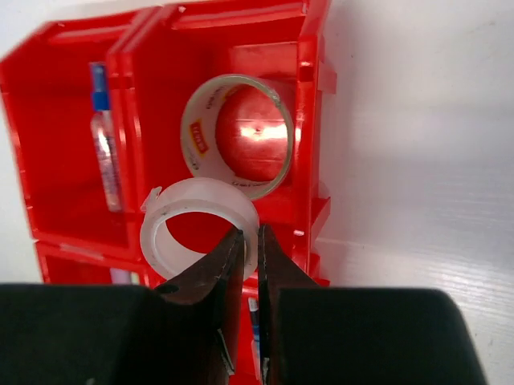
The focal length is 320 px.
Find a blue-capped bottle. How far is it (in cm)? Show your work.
Pixel: (102, 130)
Edge pixels: (93, 62), (113, 211)
Size in pixels = sqrt((113 - 93)**2 + (211 - 62)**2) = 150 px
Real size ~ 13.0 cm
Depth = focal length * real size / size in pixels = 320 * 13.0 / 150 = 27.7 cm
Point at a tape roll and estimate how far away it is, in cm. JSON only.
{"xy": [207, 196], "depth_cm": 13.0}
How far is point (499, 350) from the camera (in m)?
0.229
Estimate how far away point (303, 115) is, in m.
0.165
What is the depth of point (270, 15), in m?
0.190
